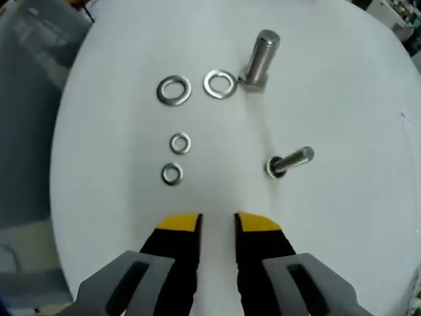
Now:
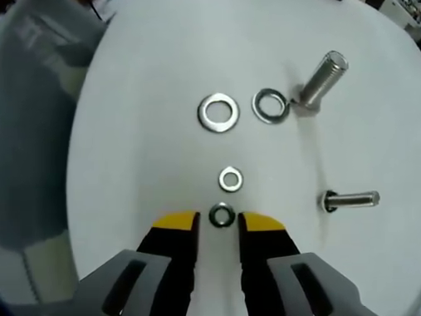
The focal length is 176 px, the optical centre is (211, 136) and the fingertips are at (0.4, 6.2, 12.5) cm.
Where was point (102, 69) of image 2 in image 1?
[86, 60]
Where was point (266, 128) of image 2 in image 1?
[215, 103]
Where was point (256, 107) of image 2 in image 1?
[207, 85]
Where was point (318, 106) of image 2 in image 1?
[263, 81]
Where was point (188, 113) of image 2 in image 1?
[150, 91]
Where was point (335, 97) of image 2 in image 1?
[284, 77]
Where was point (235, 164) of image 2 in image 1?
[185, 131]
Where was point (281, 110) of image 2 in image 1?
[230, 87]
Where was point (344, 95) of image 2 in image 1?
[298, 75]
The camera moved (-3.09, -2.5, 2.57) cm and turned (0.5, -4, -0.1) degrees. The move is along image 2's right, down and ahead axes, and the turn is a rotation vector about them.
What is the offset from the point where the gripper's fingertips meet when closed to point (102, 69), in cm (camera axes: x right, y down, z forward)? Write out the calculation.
In image 1: (86, 60)
Lens distortion: too large to triangulate
Depth by eye ≈ 17.3 cm
Right of the camera ≈ -13.3 cm
Down from the camera ≈ -8.1 cm
Offset = (right, down, depth) − fingertips = (-13.3, -8.1, 17.3) − (0.4, 6.2, 12.5) = (-13.7, -14.3, 4.8) cm
Between the fingers? no
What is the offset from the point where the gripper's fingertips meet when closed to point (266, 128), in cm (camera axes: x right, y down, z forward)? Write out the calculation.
In image 1: (215, 103)
Lens distortion: small
Without the rotation = (215, 103) rotated by (-0.5, 4, 0.1) degrees = (227, 104)
Parallax in x = 227 − 266 = -39 px
Pixels from centre = 227 − 211 = 16 px
Depth = (focal length × move right − pixels from centre × move ahead) ÷ parallax = (176 × (-3.09) − 16 × 2.57) ÷ (-39) = (-543.84 − 41.12) ÷ (-39) = -584.96 ÷ (-39) = 15.0 cm
Right of the camera = (x − centre x) × depth ÷ focal length = (266 − 211) × 15.0 ÷ 176 = 4.7 cm
Down from the camera = (y − centre y) × depth ÷ focal length = (128 − 136) × 15.0 ÷ 176 = -0.7 cm
Offset = (right, down, depth) − fingertips = (4.7, -0.7, 15.0) − (0.4, 6.2, 12.5) = (4.3, -6.9, 2.5) cm
Between the fingers? no
